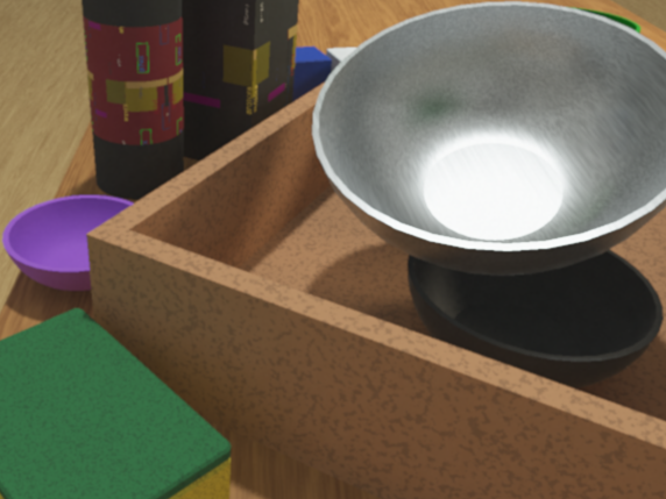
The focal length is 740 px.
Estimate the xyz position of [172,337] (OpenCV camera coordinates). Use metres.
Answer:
(-0.068, 0.037, 0.310)

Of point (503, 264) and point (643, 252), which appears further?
point (643, 252)

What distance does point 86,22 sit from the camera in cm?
43.0

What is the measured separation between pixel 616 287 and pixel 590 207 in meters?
0.043

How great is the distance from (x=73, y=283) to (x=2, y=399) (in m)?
0.109

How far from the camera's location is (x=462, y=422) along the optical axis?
0.262 metres

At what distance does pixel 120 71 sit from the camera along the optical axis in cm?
43.5

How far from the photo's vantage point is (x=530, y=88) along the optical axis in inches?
16.72

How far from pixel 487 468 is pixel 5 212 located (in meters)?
1.597

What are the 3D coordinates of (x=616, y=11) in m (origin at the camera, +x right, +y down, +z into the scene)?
(0.400, -0.338, 1.057)

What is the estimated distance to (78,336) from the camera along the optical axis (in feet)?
0.989

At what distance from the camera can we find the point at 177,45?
17.67 inches

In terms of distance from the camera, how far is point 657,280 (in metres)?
0.450

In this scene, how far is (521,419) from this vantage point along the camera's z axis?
0.823ft

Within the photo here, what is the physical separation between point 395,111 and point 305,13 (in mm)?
543
